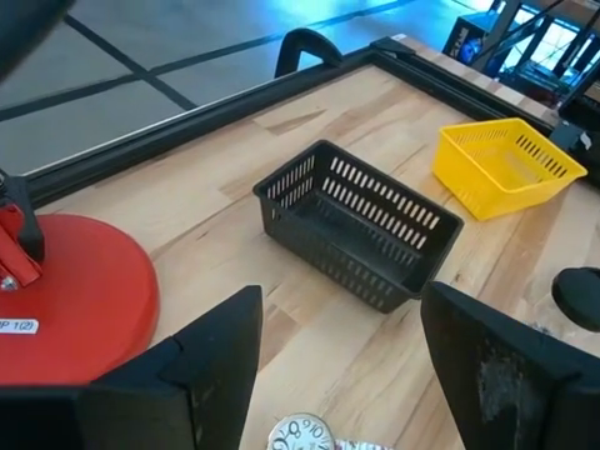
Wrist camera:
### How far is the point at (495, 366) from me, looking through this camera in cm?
~7.1 cm

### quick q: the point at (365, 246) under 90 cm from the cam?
Yep

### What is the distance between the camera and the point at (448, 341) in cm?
~8.9 cm

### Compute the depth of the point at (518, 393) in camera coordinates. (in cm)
~6.5 cm

